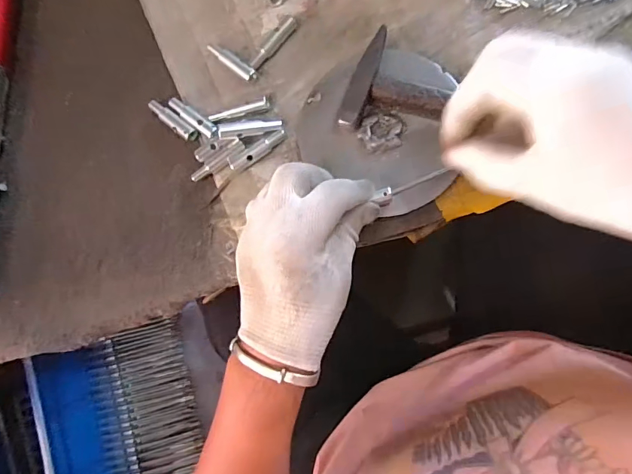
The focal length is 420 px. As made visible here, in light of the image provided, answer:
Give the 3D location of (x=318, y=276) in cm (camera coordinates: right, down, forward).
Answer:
(0.2, 2.4, 25.9)

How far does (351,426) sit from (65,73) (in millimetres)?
483

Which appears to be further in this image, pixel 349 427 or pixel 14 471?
pixel 14 471

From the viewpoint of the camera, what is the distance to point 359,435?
389mm

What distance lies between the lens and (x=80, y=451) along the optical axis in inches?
22.92

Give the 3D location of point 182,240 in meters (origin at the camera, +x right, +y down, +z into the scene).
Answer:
(-0.214, 0.005, 0.674)

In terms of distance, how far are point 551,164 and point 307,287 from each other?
14.8cm

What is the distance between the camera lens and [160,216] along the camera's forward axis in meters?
0.65

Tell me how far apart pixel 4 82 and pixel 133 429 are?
1.638 ft

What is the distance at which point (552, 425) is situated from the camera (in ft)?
0.79

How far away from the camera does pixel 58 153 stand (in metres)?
0.48

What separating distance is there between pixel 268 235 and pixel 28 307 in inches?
15.41

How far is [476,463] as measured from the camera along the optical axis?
0.25 m

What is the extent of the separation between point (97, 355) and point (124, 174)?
0.847 ft

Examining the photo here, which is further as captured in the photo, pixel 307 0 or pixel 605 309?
pixel 605 309

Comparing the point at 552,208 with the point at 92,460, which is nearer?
the point at 552,208

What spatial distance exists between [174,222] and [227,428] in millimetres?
440

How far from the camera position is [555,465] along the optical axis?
0.22 meters

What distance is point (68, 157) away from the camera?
0.50 meters

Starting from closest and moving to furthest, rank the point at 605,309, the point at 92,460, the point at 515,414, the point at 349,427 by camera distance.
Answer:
the point at 515,414 < the point at 349,427 < the point at 605,309 < the point at 92,460

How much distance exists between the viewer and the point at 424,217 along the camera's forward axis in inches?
12.74

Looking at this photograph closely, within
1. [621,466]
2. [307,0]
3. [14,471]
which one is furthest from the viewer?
[14,471]

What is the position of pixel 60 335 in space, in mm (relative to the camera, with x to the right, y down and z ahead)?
(-327, 126, 539)
